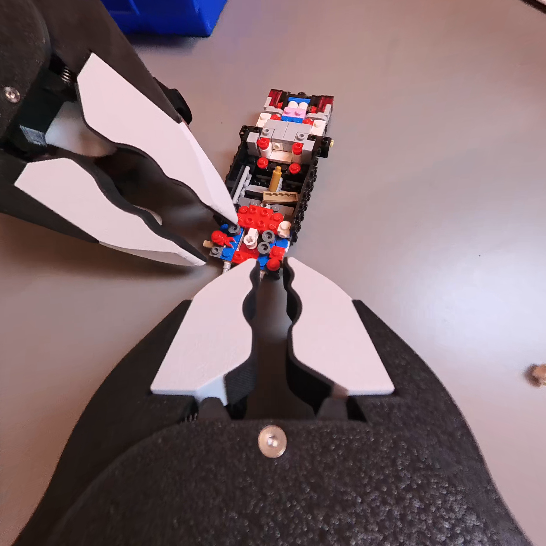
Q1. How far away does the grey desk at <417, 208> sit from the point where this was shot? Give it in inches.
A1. Roughly 6.3 inches

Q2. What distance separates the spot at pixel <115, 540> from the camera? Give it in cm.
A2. Roughly 3.7 centimeters

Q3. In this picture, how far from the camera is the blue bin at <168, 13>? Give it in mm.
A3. Roughly 218 millimeters

